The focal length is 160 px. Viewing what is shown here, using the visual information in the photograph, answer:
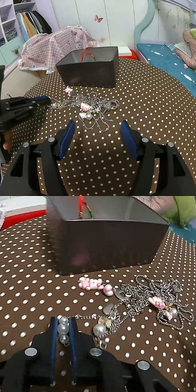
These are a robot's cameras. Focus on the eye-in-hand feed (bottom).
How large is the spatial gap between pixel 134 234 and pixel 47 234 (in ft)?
0.423

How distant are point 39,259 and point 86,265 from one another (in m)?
0.059

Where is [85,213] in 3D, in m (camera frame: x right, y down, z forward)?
(-0.015, -0.121, 0.213)

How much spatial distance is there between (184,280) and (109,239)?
0.493ft

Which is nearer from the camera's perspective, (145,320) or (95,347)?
(95,347)

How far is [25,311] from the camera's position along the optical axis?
13.2 centimetres

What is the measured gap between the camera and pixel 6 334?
0.115 metres

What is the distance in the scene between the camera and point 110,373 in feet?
0.218

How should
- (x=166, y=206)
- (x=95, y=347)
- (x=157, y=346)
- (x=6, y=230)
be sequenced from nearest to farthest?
(x=95, y=347) → (x=157, y=346) → (x=6, y=230) → (x=166, y=206)

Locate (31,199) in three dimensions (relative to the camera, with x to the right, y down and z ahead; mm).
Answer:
(-503, -770, 1004)

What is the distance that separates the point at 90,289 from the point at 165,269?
13.1 cm

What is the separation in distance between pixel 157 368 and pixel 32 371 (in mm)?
115

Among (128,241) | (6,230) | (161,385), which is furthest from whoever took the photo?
(6,230)

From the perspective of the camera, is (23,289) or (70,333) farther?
(23,289)

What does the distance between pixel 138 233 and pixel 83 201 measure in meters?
0.098

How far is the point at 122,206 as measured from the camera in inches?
8.85

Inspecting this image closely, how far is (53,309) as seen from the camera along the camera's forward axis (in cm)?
14.2

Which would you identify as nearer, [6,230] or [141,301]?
[141,301]

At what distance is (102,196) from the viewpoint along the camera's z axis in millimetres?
200

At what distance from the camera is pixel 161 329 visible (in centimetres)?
15.7

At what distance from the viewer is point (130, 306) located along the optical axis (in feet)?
0.537

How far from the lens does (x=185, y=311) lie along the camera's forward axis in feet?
0.585

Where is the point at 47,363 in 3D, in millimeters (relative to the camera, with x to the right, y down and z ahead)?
(-24, 36, 71)
